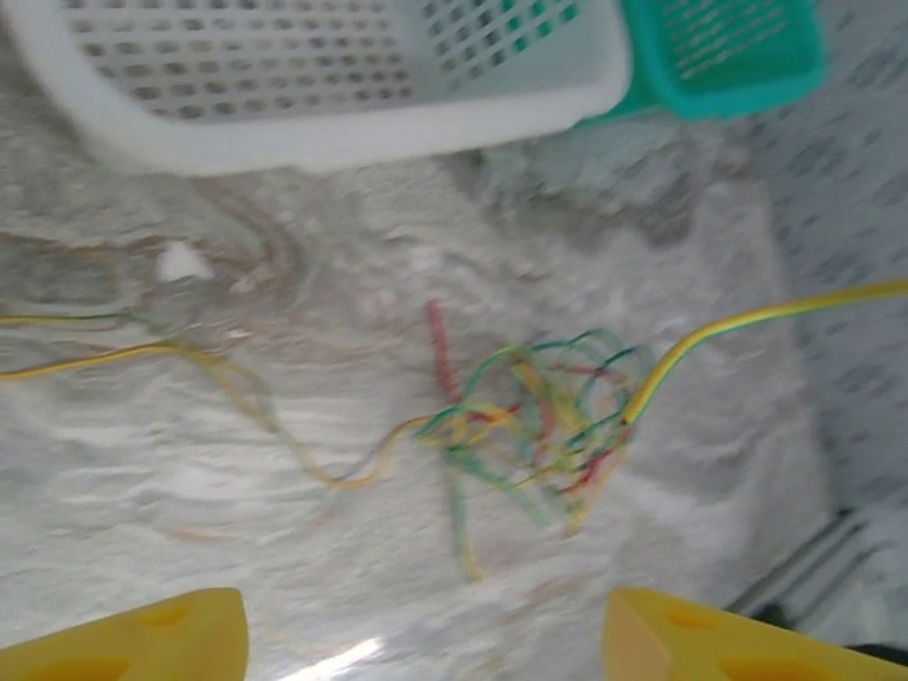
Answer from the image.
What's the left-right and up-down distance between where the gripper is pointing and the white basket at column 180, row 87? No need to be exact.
left by 11cm, up by 7cm
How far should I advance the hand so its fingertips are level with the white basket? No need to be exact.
approximately 23cm
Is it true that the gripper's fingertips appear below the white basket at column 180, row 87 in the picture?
yes
